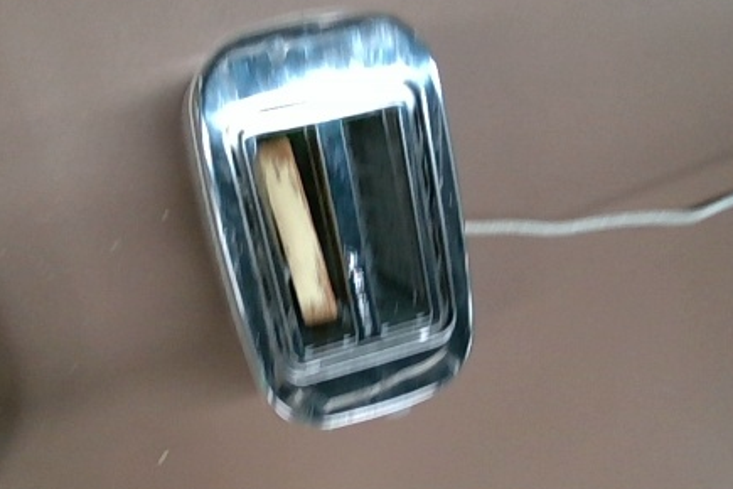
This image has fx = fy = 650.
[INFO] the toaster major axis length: 24.9 cm.
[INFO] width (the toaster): 15.6 cm.
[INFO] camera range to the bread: 39.4 cm.
